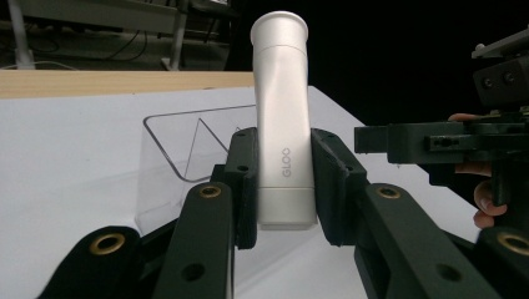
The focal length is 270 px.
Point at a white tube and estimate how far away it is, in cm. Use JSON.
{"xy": [283, 125], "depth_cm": 9.0}
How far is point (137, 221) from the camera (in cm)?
22.0
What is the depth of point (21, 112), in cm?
27.0
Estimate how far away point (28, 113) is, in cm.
27.2
